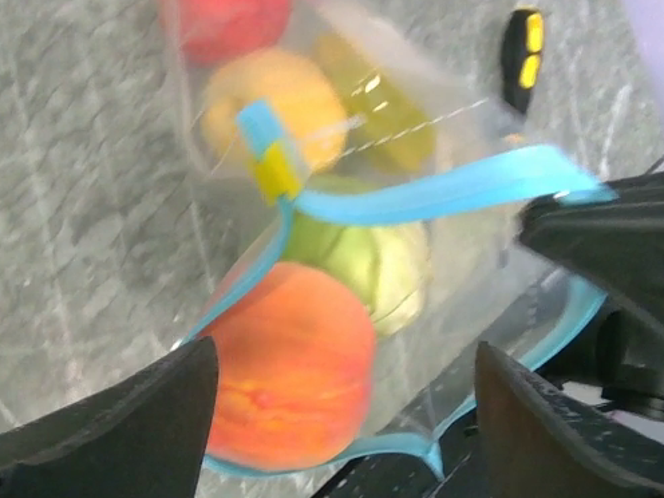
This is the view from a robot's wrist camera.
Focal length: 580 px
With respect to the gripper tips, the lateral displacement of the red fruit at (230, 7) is 67 millimetres to the left.
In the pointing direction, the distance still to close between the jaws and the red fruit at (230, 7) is 216 millimetres.
